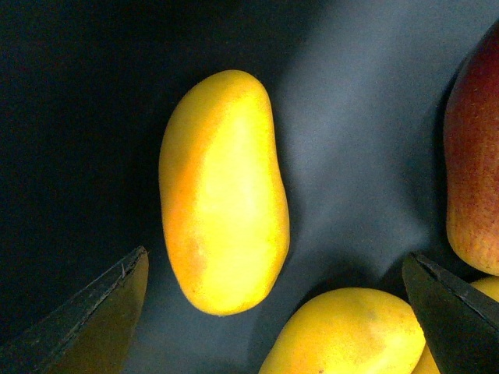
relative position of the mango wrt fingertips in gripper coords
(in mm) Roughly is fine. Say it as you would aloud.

left nineteen millimetres, up one millimetre, forward forty-two millimetres

